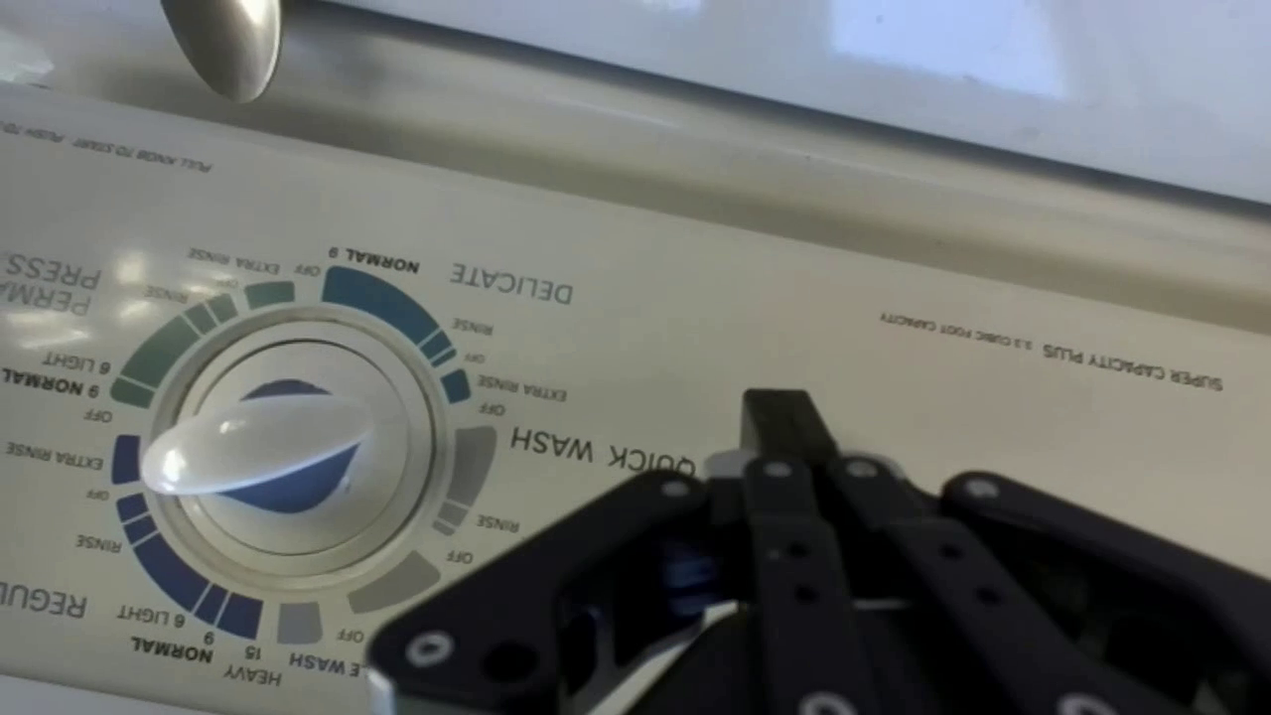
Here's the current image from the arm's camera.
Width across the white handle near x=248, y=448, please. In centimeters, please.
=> about 1.8 cm
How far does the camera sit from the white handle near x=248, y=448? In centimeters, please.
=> about 15.0 cm
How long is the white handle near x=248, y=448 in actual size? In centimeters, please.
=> about 4.7 cm
